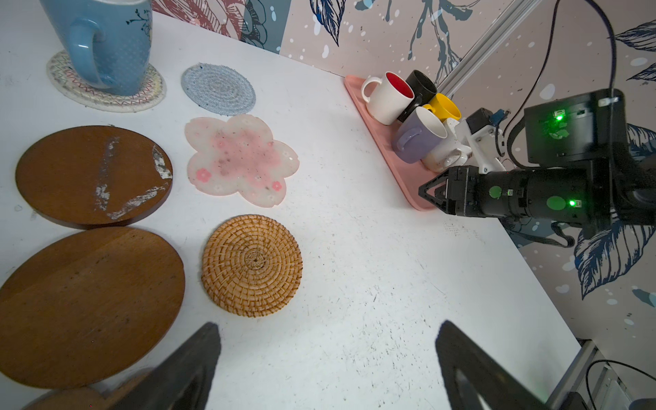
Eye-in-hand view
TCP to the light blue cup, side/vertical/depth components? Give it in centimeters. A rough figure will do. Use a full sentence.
In gripper coordinates, the offset from the fingertips to the light blue cup is 20 cm to the left, 12 cm up and 19 cm forward.
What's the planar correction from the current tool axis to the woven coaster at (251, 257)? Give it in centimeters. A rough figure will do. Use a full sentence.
To center the woven coaster at (251, 257) on the tool axis, the gripper moves 8 cm to the left and 8 cm down.
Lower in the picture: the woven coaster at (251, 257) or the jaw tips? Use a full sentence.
The jaw tips are lower in the picture.
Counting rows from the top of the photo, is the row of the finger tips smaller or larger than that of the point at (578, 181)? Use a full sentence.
The row number is larger for the finger tips.
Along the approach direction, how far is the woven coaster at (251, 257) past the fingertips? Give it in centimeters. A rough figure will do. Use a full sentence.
Along the tool axis, the woven coaster at (251, 257) sits beyond the tool tip by 14 cm.
